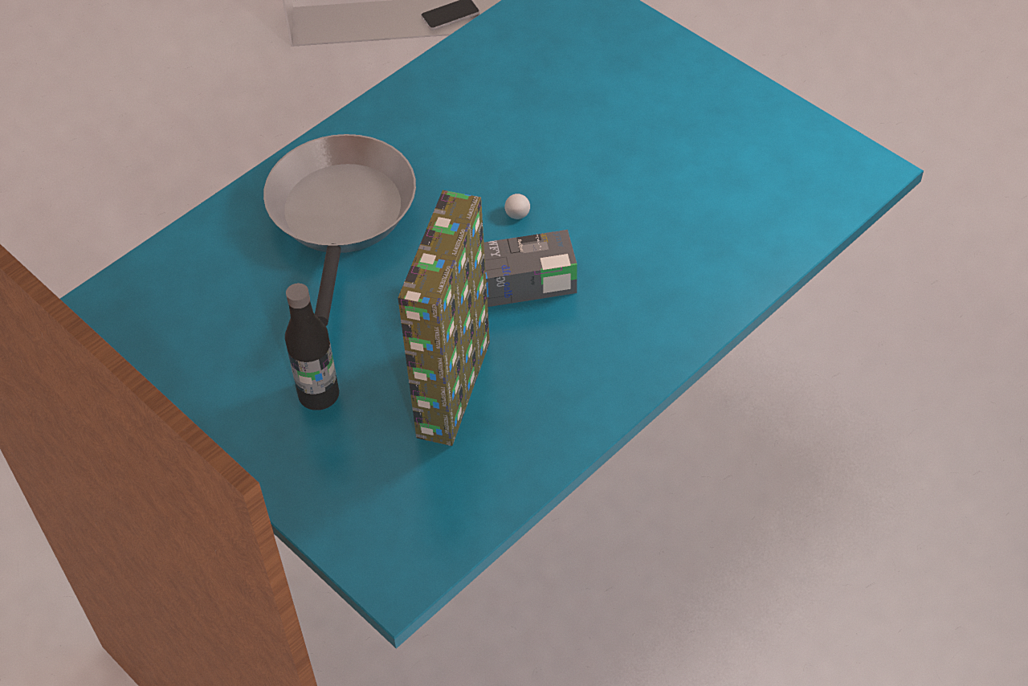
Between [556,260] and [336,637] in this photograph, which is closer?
[556,260]

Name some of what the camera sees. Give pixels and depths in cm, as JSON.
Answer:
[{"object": "pan", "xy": [339, 198], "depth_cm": 246.8}, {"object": "ball", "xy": [517, 206], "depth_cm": 240.7}]

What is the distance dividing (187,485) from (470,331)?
1.923ft

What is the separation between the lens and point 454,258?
1.974 meters

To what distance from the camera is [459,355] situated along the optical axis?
2105 millimetres

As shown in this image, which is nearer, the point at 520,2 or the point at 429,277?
the point at 429,277

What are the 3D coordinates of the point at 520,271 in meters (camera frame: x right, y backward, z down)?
(0.010, -2.281, -0.105)

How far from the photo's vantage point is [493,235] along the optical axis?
241.7 cm

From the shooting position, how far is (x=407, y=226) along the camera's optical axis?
2.434 m

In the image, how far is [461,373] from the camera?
7.011 ft

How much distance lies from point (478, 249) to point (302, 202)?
1.600ft

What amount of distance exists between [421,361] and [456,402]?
133 mm

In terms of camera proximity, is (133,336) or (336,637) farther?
(336,637)

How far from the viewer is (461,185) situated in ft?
8.152

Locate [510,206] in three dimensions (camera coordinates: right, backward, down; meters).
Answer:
(-0.006, -2.410, -0.214)

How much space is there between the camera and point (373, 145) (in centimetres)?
249.4

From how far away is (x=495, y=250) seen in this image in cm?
230.9

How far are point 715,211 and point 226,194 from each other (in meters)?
0.785
